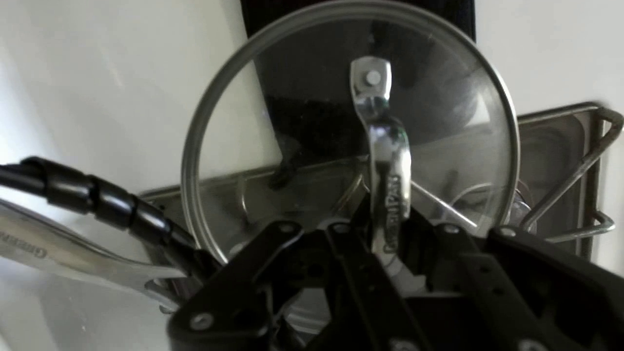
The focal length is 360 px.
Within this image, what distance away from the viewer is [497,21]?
0.958 ft

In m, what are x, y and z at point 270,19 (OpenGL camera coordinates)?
(-0.035, 0.123, -0.281)

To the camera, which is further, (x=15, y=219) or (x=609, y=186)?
(x=609, y=186)

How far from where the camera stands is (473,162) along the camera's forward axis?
0.630ft

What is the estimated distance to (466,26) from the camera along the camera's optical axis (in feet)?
0.926

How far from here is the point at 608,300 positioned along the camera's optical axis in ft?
0.299

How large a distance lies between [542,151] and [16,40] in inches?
18.04

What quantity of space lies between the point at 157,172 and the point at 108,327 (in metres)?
0.194

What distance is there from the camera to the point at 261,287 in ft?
0.314

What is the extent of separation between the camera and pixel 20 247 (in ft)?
0.580

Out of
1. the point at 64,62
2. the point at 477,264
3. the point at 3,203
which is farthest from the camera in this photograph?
the point at 64,62

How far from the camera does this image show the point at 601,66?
12.07 inches

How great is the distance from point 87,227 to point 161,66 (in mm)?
171

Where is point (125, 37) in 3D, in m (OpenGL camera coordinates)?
(-0.152, 0.112, -0.286)

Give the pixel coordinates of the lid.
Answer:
[331, 126]

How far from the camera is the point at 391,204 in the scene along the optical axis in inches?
5.38

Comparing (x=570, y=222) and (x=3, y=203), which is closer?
(x=3, y=203)

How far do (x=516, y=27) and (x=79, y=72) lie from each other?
0.360m
